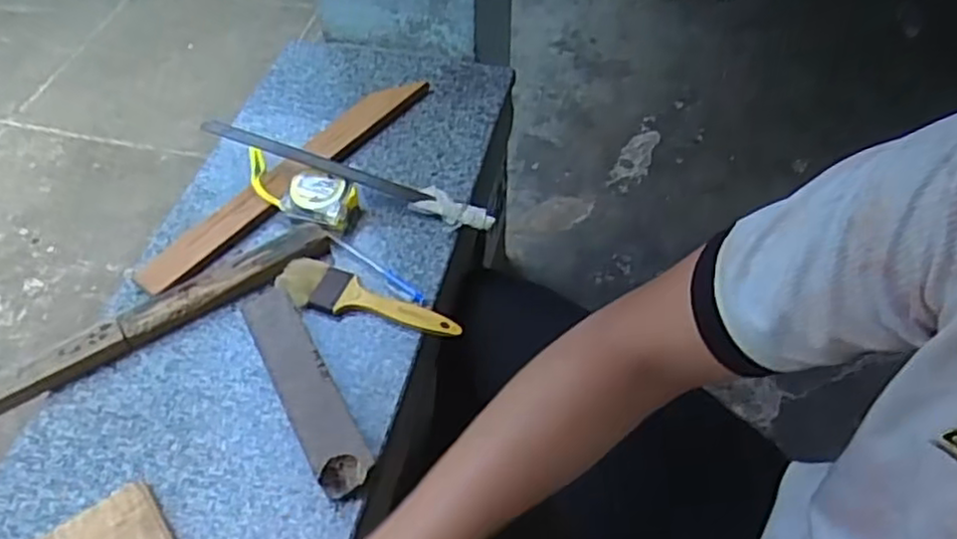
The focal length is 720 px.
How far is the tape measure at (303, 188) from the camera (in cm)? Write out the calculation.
Edge pixels: (250, 168), (359, 207)
Real size across the view ≈ 12.1 cm
Apparent size = √((359 − 250)² + (207 − 168)²) = 116 px
Depth = focal length × real size ÷ apparent size = 720 × 12.1 ÷ 116 = 75.1 cm
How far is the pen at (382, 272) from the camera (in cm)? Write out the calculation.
Edge pixels: (329, 235), (425, 303)
Real size across the view ≈ 11.3 cm
Apparent size = √((425 − 329)² + (303 − 235)²) = 118 px
Depth = focal length × real size ÷ apparent size = 720 × 11.3 ÷ 118 = 68.9 cm
